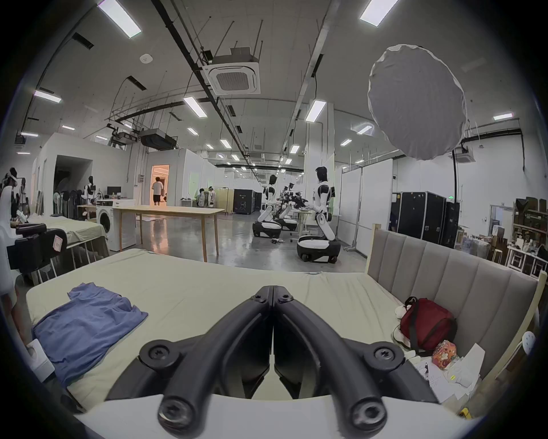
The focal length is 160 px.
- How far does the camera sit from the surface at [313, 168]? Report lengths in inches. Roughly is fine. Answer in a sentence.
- The surface at [313, 168] is at a depth of 228 in.
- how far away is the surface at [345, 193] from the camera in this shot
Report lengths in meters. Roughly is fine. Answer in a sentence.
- In this image, the depth of the surface at [345, 193] is roughly 3.76 m.
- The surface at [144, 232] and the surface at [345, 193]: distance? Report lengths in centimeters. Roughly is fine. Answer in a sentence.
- As the crow flies, the surface at [144, 232] to the surface at [345, 193] is 527 cm.
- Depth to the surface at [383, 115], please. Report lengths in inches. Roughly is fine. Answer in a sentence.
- From the viewpoint of this photo, the surface at [383, 115] is 36 in away.
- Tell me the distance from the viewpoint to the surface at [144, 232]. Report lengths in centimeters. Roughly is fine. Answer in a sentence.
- From where the picture was taken, the surface at [144, 232] is about 334 cm away.
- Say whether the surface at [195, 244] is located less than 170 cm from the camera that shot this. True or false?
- false
